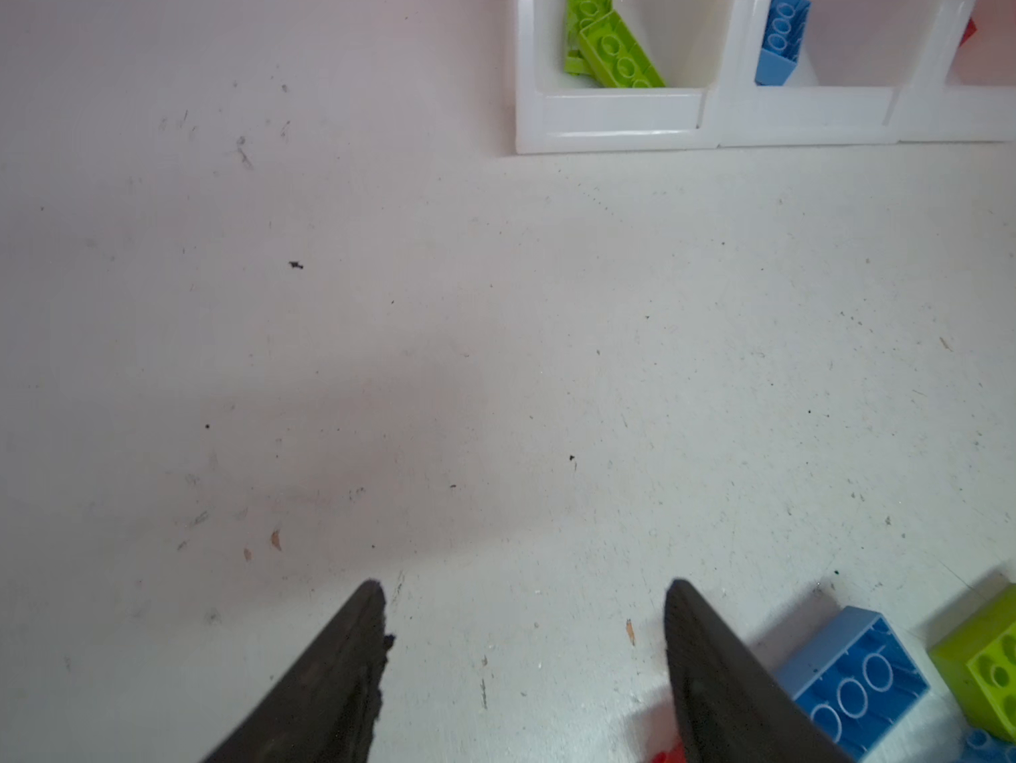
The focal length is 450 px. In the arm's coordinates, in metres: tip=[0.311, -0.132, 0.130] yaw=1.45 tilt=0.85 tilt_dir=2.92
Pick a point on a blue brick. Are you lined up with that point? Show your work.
Blue brick: pixel (852, 676)
Going straight down, the gripper lands at: (492, 576)
Gap right in the picture ~ 0.154 m
Gap up in the picture ~ -0.038 m
Picture right, in the arm's axes = (cos(yaw), sin(yaw)) = (cos(1.45), sin(1.45)) = (0.121, 0.993)
Picture up, in the arm's axes = (-sin(yaw), cos(yaw)) = (-0.993, 0.121)
Move = gap right * picture right + gap up * picture up = 0.154 * (0.121, 0.993) + (-0.038) * (-0.993, 0.121) = (0.056, 0.148) m
New position = tip + move = (0.311, -0.132) + (0.056, 0.148) = (0.367, 0.016) m
Length of the move = sqrt(0.056**2 + 0.148**2) = 0.158 m
Lined up (within 0.02 m)? 0.158 >= 0.02, so no
